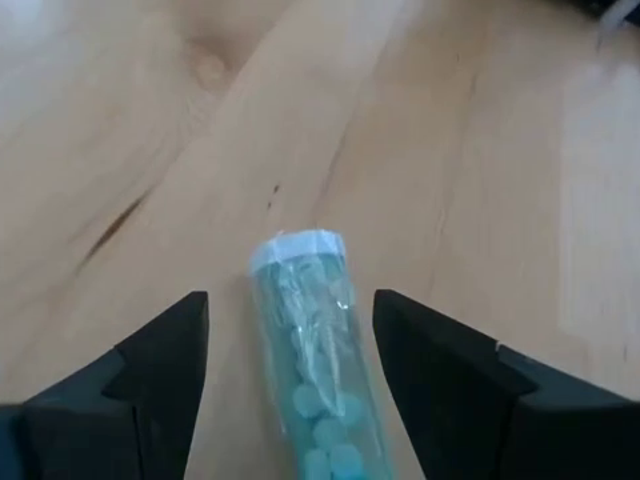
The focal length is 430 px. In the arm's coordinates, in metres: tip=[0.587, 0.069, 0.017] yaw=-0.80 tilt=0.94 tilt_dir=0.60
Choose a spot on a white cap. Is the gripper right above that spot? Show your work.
White cap: pixel (298, 250)
Spot straight below the gripper: (297, 316)
Error right in the image ≈ 0.000 m
Error up in the image ≈ 0.017 m
Image right, in the arm's axes = (cos(yaw), sin(yaw)) = (cos(-0.80), sin(-0.80)) = (0.697, -0.717)
Image up, in the arm's axes = (-sin(yaw), cos(yaw)) = (0.717, 0.697)
Move = error right × image right + error up × image up = 0.000 × (0.697, -0.717) + 0.017 × (0.717, 0.697) = (0.012, 0.012) m
Goal = tip + move = (0.587, 0.069) + (0.012, 0.012) = (0.599, 0.081) m
Distance to move = √(0.012² + 0.012²) = 0.017 m
Lined up (within 0.02 m)? 0.017 < 0.02, so yes
